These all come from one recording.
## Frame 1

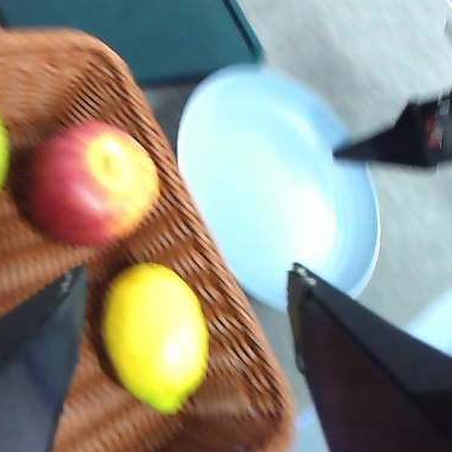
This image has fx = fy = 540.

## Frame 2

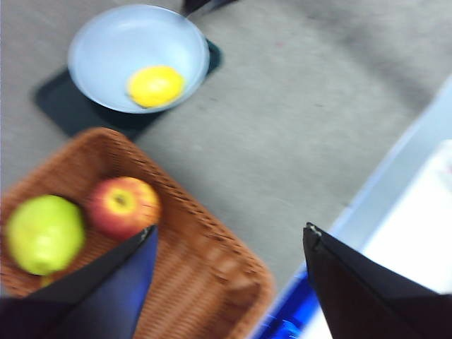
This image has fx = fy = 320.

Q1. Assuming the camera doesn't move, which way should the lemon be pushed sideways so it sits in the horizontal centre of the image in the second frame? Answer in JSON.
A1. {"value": "right"}

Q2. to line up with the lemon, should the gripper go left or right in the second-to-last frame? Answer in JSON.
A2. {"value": "left"}

